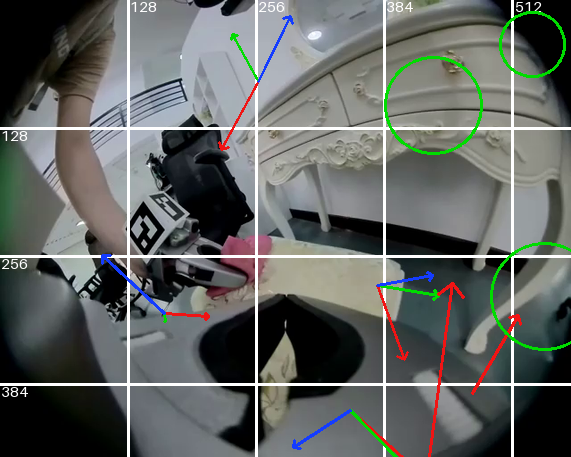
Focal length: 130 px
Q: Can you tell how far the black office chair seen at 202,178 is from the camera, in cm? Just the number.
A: 81.2
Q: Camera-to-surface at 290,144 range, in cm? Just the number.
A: 35.1
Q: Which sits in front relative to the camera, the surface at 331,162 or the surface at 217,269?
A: surface at 217,269
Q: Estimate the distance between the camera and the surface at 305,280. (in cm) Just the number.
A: 18.7
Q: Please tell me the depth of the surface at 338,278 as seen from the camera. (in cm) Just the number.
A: 16.8
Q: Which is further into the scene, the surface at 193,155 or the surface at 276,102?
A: surface at 193,155
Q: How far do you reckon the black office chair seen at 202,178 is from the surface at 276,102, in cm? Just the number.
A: 76.4
